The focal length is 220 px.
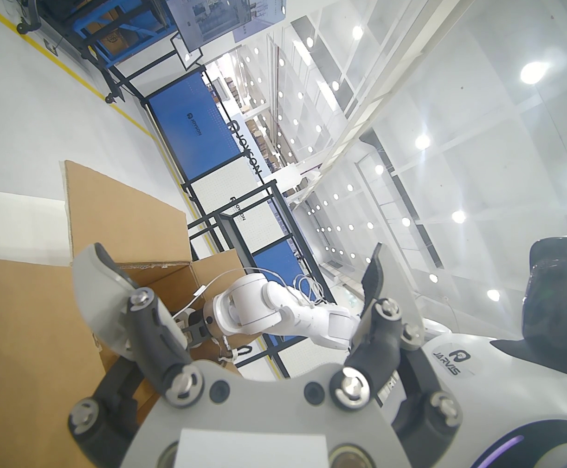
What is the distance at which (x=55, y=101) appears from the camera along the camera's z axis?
136.8 cm

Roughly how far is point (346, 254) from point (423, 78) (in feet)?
15.78

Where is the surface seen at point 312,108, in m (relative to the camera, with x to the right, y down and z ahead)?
(0.814, -3.561, 6.346)

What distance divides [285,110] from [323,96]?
3.745 feet

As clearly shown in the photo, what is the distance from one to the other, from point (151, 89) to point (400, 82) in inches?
183.83

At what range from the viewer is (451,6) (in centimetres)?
317.6

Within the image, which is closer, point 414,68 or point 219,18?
point 219,18

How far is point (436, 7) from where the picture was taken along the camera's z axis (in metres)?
3.12

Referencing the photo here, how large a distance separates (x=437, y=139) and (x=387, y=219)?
2.46m

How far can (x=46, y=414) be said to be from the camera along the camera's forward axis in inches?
4.56

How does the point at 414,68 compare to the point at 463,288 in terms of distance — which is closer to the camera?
the point at 414,68

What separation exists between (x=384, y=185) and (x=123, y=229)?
657.3 cm

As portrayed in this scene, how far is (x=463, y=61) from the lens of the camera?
373.8cm

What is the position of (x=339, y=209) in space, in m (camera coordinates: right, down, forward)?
(1.795, -0.792, 7.253)

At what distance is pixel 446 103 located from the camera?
4255mm

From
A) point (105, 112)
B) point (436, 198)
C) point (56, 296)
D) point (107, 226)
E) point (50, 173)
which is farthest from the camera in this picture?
point (436, 198)

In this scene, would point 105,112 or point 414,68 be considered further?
point 414,68

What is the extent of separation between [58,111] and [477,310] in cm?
809.3

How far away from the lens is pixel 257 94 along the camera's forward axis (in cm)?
596.9

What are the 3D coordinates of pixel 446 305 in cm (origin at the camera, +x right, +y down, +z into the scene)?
(432.6, 188.5, 598.7)

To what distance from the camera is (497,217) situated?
14.617 ft

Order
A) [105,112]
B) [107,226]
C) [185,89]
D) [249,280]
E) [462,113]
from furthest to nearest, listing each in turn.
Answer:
[462,113], [185,89], [105,112], [249,280], [107,226]

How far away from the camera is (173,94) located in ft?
10.34
